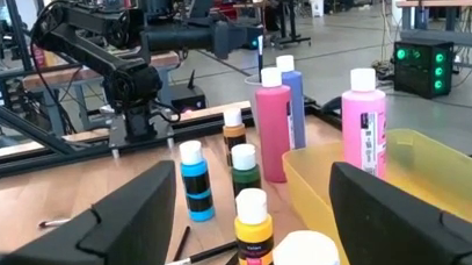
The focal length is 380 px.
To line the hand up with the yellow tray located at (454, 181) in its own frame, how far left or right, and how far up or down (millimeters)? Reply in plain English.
In gripper coordinates, pointing the fingers straight at the yellow tray located at (454, 181) calls for a shift of 260 mm right and 173 mm down.
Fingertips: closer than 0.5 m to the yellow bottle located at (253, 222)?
yes
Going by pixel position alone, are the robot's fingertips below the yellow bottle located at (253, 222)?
No.
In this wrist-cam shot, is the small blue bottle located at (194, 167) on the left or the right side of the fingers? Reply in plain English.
Horizontally, the small blue bottle located at (194, 167) is offset from the gripper to the left.
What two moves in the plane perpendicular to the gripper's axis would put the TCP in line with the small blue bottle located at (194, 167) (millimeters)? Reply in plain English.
To line the gripper up with the small blue bottle located at (194, 167) in its own frame, it should move 45 mm left and 167 mm down.
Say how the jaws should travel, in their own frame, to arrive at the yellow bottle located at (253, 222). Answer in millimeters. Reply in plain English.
Using the gripper's own axes, the move from the fingertips to the yellow bottle located at (253, 222) is 16 mm right, 147 mm down and 176 mm forward.
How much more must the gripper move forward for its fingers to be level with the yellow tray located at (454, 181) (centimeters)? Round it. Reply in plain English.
The along-axis distance from the fingertips to the yellow tray located at (454, 181) works out to 29 cm.
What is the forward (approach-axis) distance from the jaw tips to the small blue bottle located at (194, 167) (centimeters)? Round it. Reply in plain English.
Projected onto the approach axis, the distance from the fingertips to the small blue bottle located at (194, 167) comes to 31 cm.
